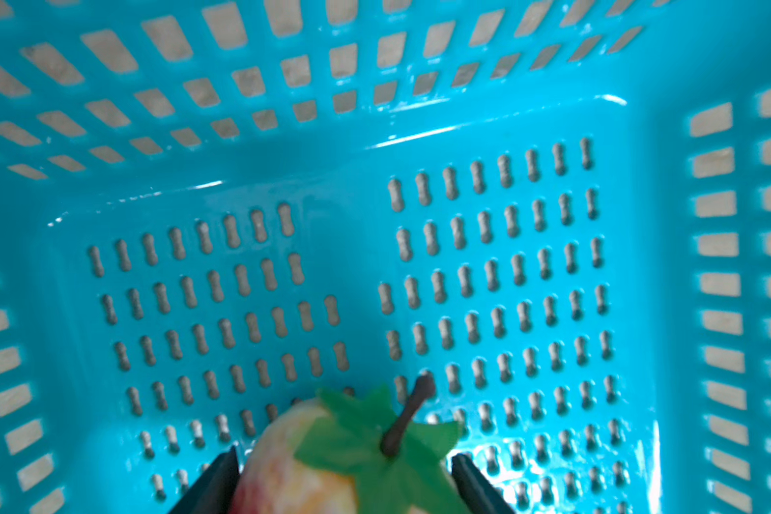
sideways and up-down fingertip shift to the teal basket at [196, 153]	Left 4.0 cm, then up 7.7 cm
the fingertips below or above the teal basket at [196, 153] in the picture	Below
